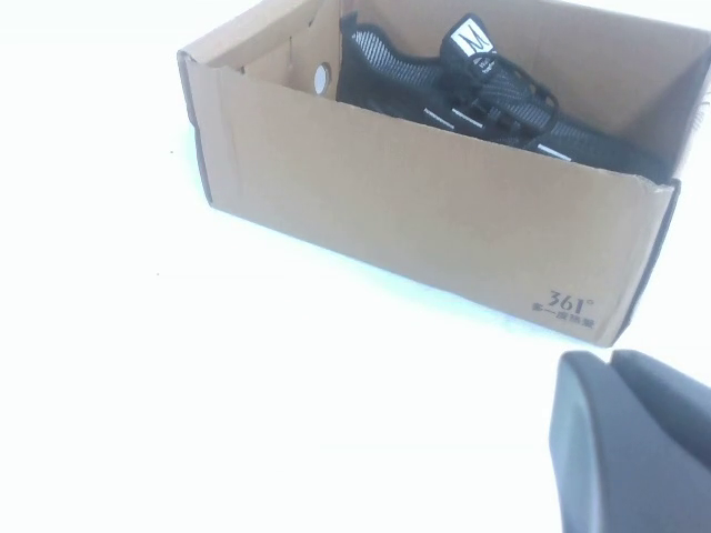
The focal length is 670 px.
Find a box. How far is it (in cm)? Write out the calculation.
Location: (549, 241)
Edges: (179, 59), (676, 195)
Size in the image = sqrt((676 - 179)**2 + (195 - 59)**2) = 515 px
True size ~ 30.7 cm
Distance = focal length * true size / size in the image = 670 * 30.7 / 515 = 39.9 cm
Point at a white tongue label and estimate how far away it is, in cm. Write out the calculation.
Location: (470, 38)
Edges: (460, 27), (484, 52)
Size in the image = sqrt((484 - 460)**2 + (52 - 27)**2) = 35 px
True size ~ 2.5 cm
Distance = focal length * true size / size in the image = 670 * 2.5 / 35 = 47.9 cm
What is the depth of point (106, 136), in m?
0.599
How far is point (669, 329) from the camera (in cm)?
42.8
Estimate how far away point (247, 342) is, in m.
0.421
